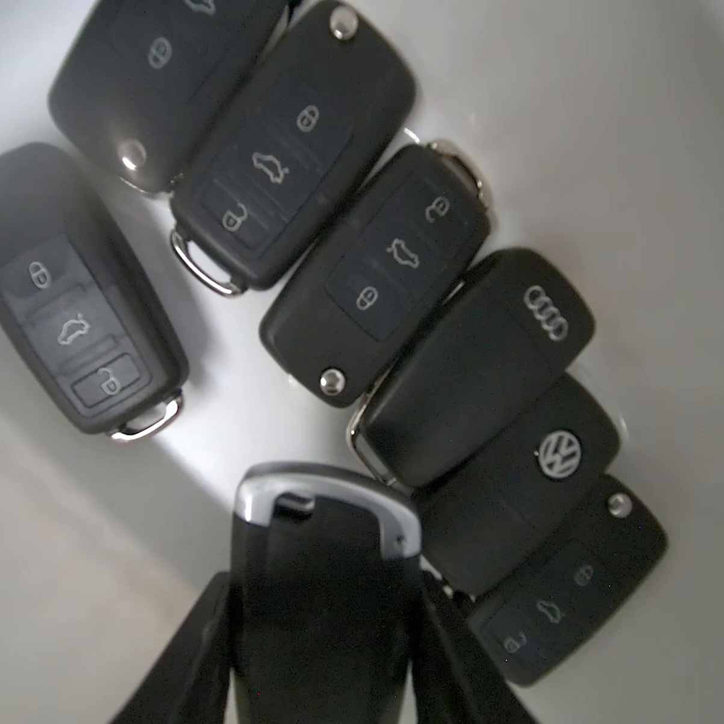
**Question:** With the camera held level facing north, which way from centre lies the VW badge, west or east?
**Answer:** east

**Question:** Looking at a transparency of this image from its reverse side, is the VW badge to the left or right?
**Answer:** left

